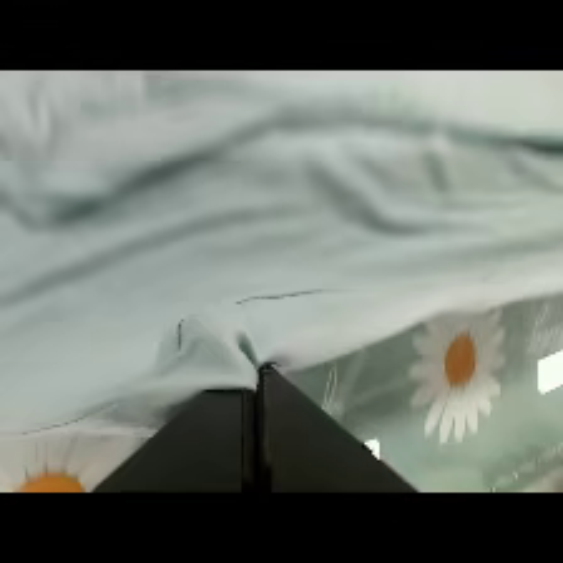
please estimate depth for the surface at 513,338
Maybe 19.2 in.
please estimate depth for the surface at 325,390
Maybe 14.8 in.
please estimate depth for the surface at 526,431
Maybe 20.2 in.
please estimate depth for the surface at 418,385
Maybe 16.7 in.
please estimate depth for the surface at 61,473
Maybe 10.7 in.
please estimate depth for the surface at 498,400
Maybe 19.1 in.
